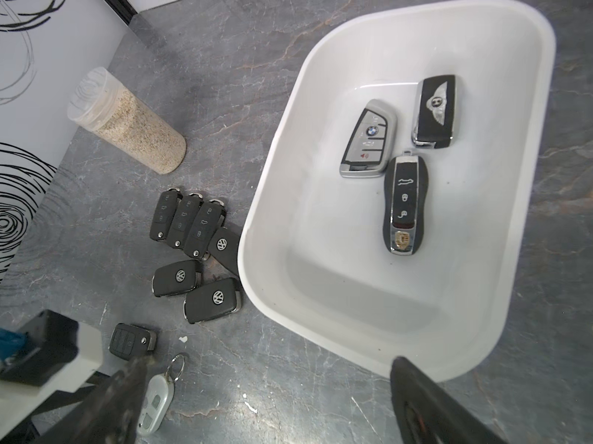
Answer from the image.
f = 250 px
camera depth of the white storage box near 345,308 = 21.7 centimeters
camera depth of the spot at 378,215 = 22.9 centimeters
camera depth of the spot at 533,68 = 16.6 centimeters
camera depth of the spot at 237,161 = 30.8 centimeters
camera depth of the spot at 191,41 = 42.7 centimeters
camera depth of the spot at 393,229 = 20.9 centimeters
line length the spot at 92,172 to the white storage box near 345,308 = 48.7 centimeters
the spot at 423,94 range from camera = 23.1 centimeters
